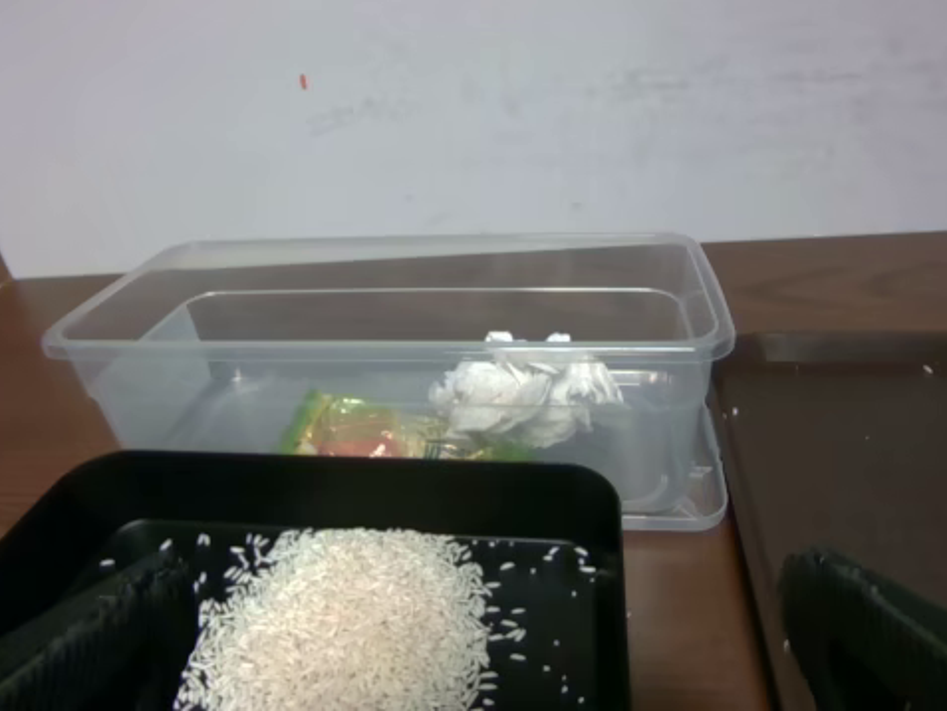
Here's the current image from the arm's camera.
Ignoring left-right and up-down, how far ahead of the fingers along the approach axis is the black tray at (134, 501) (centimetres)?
19.8 centimeters forward.
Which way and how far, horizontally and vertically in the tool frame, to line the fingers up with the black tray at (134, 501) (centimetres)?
18.5 centimeters left and 14.6 centimeters down.
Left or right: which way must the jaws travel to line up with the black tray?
Left.
